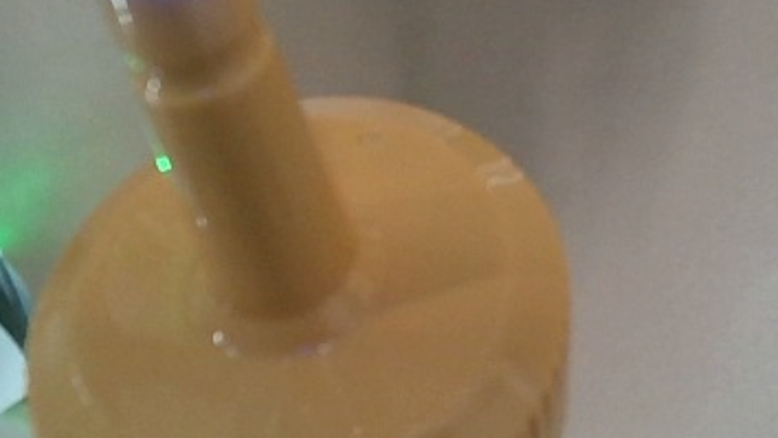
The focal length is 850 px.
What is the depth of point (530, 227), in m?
0.091
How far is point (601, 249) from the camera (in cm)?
34.8
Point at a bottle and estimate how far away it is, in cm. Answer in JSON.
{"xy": [297, 346], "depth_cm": 8.2}
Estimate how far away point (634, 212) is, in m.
0.329
